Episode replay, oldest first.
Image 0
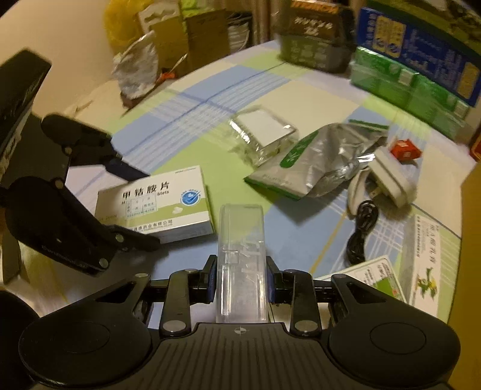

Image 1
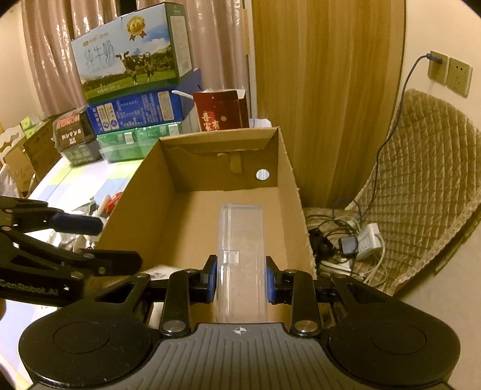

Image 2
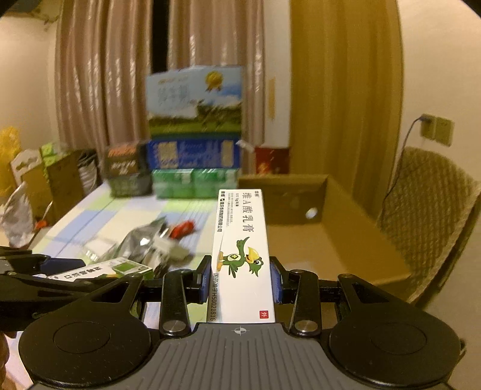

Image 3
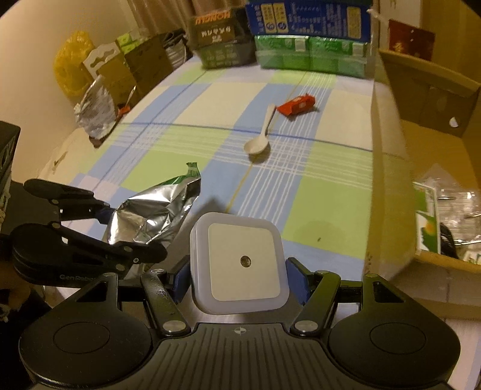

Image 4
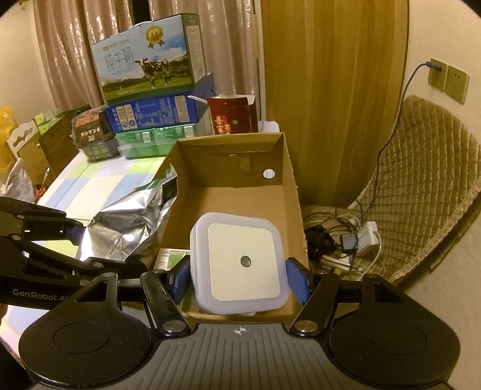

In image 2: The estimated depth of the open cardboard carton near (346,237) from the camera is 39.5 centimetres.
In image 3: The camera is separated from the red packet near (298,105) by 34.1 centimetres.
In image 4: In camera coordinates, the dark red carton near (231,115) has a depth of 48.4 centimetres.
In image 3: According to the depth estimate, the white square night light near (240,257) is 12.5 centimetres from the camera.
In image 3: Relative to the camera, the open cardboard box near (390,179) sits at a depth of 15.6 centimetres.
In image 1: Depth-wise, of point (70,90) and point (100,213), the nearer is point (100,213).
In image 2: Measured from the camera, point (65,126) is 143.8 centimetres away.
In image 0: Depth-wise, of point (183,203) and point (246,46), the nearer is point (183,203).
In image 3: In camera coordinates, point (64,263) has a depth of 11.2 centimetres.
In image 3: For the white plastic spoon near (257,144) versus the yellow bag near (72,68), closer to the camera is the white plastic spoon.
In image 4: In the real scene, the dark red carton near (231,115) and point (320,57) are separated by 36.5 centimetres, point to point.
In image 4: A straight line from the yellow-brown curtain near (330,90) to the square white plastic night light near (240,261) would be 70.0 centimetres long.
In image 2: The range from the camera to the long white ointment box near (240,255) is 12.8 centimetres.
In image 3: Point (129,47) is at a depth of 103.9 centimetres.
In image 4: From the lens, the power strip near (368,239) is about 57.9 centimetres away.
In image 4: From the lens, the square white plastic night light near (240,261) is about 12.4 centimetres away.
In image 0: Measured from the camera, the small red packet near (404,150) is 23.4 centimetres away.
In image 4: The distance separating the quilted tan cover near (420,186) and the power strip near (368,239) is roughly 22.1 centimetres.
